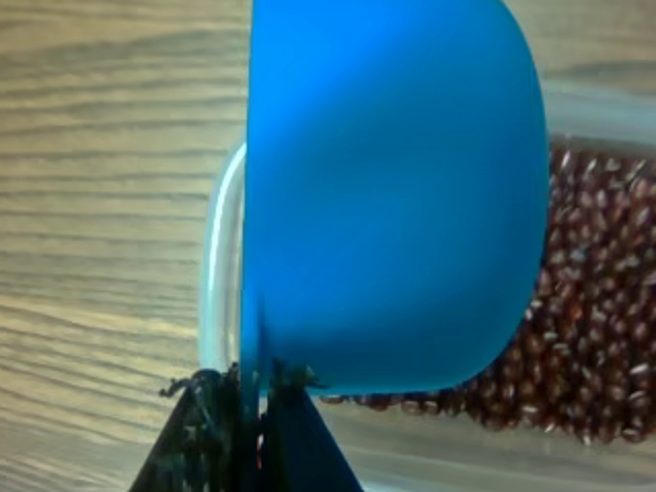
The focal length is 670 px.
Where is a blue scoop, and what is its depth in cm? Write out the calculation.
Pixel: (395, 118)
Opposite edges: (248, 170), (546, 182)
Size in pixels = √((546 − 248)² + (182 − 170)²) = 298 px
Physical size ≈ 4.7 cm
Distance from the camera = focal length × physical size / size in pixels = 670 × 4.7 / 298 = 10.6 cm
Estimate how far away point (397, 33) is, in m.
0.10
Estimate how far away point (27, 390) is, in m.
0.28
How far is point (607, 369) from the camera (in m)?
0.21
